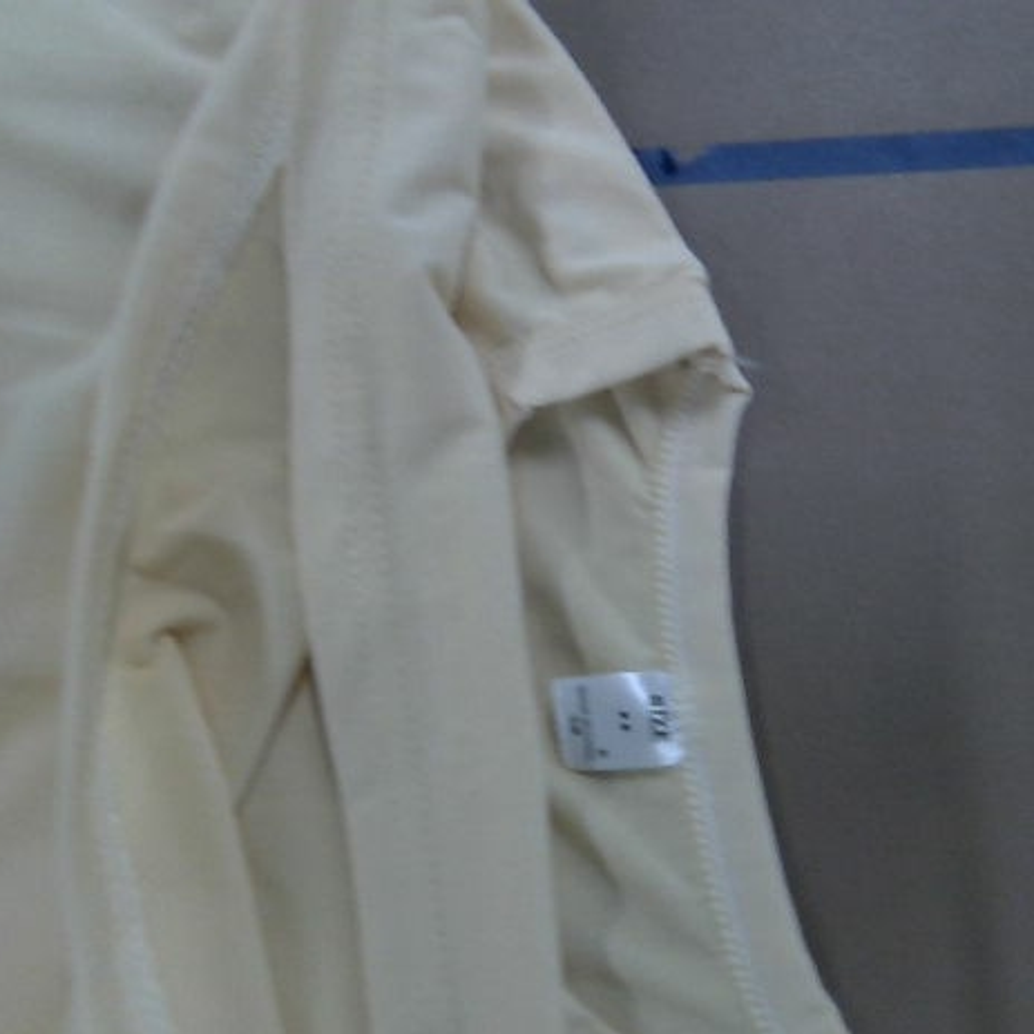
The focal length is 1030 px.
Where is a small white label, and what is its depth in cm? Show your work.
Location: (619, 724)
Edge pixels: (557, 728), (675, 716)
Size in the image = √((675 - 557)² + (728 - 716)²) = 119 px
Actual size ≈ 2.5 cm
Depth = focal length · actual size / size in the image = 1030 · 2.5 / 119 = 21.6 cm
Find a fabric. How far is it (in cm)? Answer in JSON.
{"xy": [300, 385], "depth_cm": 23.4}
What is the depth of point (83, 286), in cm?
25.1
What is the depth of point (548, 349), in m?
0.233
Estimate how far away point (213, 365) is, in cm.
23.9
